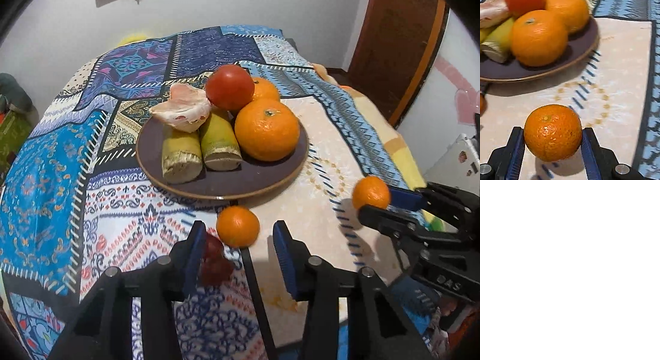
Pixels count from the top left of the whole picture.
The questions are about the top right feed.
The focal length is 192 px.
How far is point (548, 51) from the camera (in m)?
0.18
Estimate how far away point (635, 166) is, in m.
0.13
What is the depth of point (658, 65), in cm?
18.6
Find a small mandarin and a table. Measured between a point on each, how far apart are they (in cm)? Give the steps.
Small mandarin: pixel (553, 132), depth ≈ 10.5 cm
Table: pixel (621, 55), depth ≈ 20.6 cm
Offset across the image ≈ 10.1 cm
Depth offset = 20.6 − 10.5 = 10.1 cm
Straight-line distance = √(offset across the image² + depth offset²) = √(10.1² + 10.1²) = 14.3 cm
